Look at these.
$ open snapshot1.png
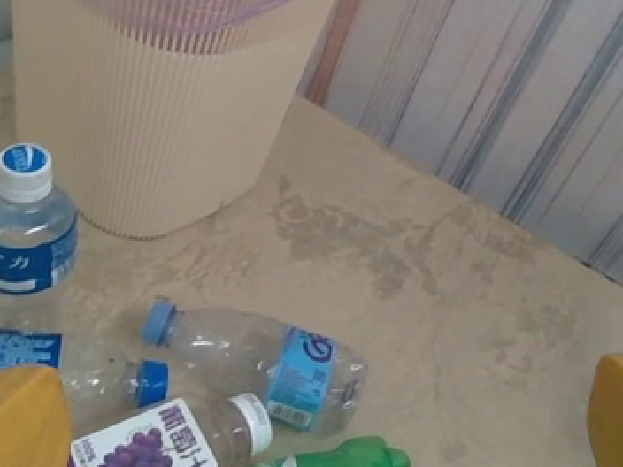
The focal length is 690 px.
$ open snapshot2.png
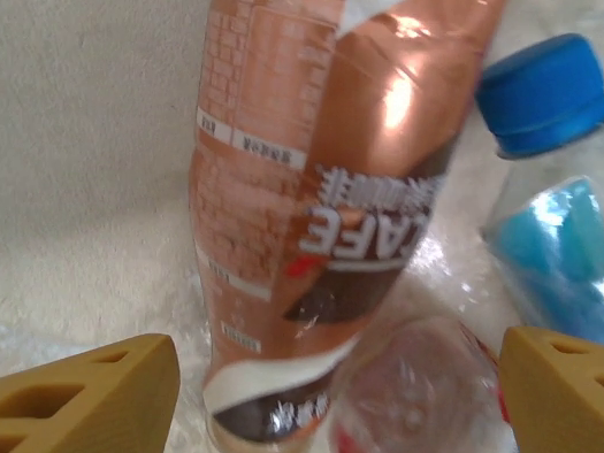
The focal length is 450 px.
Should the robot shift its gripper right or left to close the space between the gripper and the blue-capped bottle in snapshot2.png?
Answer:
right
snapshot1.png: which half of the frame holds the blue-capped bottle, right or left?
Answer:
left
